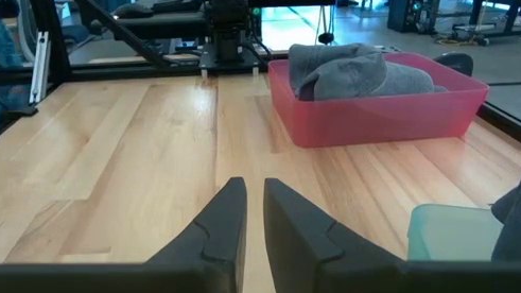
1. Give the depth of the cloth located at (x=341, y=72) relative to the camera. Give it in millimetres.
Its depth is about 410 mm.
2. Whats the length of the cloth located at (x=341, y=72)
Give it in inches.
Maybe 7.0 in.
